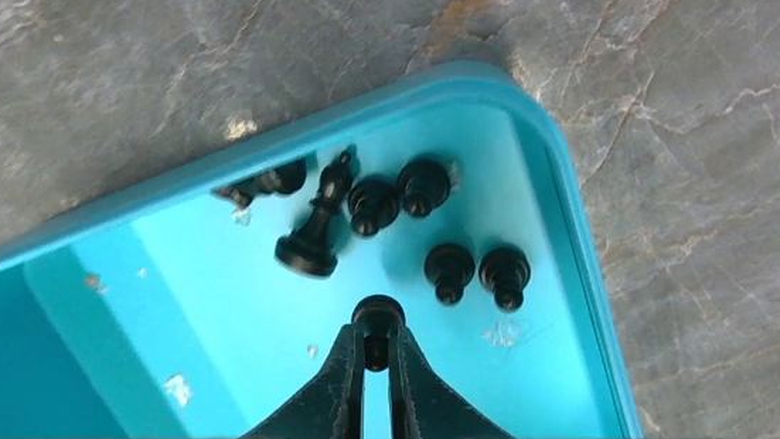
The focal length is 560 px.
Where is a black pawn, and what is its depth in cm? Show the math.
Location: (504, 271)
Opposite edges: (479, 271), (526, 284)
Apparent size = sqrt((526 - 479)^2 + (284 - 271)^2) = 49 px
True size: about 1.5 cm
Distance = focal length * true size / apparent size = 560 * 1.5 / 49 = 17.1 cm
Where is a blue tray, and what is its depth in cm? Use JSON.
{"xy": [146, 317], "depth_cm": 19.7}
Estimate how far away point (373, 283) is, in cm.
18.2
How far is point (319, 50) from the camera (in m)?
0.156
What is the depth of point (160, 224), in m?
0.182
